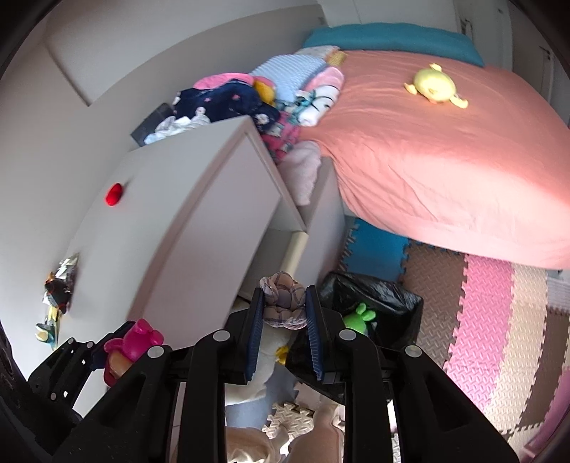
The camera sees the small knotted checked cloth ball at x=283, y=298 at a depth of 11.8 cm.
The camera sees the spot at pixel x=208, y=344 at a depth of 7.1 cm.
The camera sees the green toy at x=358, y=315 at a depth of 69.4 cm.
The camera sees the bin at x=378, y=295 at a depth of 61.0 cm.
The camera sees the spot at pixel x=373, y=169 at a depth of 60.5 cm.
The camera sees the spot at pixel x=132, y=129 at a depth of 49.7 cm.
